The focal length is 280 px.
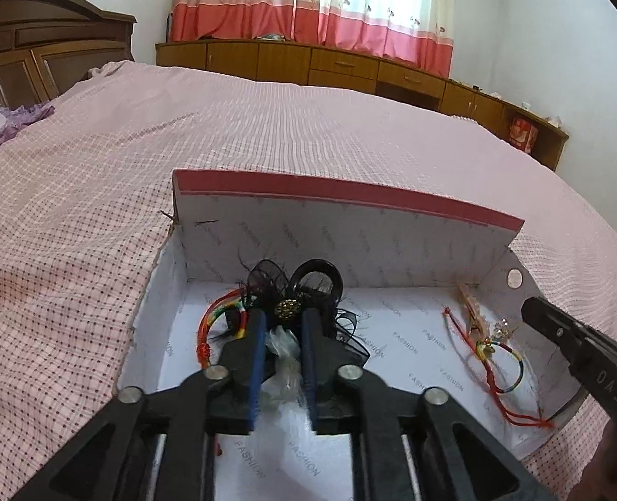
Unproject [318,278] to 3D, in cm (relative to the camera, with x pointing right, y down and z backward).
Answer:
(0.6, 1.7, -17.8)

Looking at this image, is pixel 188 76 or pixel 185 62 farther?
pixel 185 62

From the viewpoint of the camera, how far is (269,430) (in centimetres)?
12.2

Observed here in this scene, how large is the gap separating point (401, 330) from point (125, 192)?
295 mm

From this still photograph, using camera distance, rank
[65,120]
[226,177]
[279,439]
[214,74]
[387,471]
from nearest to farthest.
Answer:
[387,471] < [279,439] < [226,177] < [65,120] < [214,74]

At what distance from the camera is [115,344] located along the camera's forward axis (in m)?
0.134

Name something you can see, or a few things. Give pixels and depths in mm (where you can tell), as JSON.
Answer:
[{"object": "rainbow cord bracelet", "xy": [218, 311]}, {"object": "bed", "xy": [57, 233], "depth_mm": 183}, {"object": "open white box", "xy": [401, 324], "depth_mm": 196}, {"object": "black mesh hair bow", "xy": [268, 278]}, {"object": "gold button", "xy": [286, 311], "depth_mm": 138}]

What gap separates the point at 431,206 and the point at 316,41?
7.428 ft

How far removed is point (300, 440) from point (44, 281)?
0.693ft

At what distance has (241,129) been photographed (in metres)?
0.461

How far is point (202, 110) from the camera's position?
54.5 centimetres

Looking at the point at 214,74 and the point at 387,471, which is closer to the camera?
the point at 387,471

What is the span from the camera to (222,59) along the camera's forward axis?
1589mm

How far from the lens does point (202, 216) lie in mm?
166

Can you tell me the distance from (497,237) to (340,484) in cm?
21.5

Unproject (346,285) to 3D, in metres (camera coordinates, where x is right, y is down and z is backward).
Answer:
(0.030, 0.028, -0.220)

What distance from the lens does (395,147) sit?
51.0 cm

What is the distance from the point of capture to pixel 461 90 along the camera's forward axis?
1.801 metres
